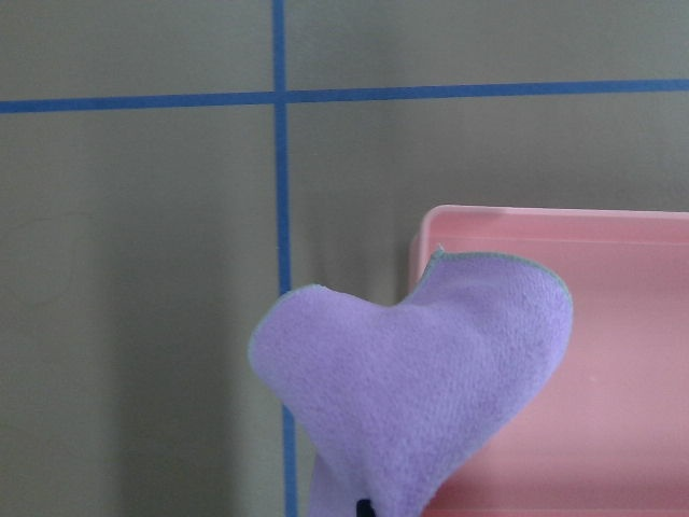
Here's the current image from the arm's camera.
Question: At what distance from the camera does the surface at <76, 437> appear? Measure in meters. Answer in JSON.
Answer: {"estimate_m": 0.397}

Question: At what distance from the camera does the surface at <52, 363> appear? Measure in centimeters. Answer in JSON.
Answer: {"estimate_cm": 39.8}

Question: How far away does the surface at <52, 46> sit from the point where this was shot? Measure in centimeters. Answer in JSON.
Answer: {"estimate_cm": 40.8}

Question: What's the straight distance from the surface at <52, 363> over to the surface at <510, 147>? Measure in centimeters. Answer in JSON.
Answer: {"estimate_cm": 41.3}

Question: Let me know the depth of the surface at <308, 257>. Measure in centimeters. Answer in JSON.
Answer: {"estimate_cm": 40.7}

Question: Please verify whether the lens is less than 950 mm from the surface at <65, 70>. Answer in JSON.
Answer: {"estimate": true}

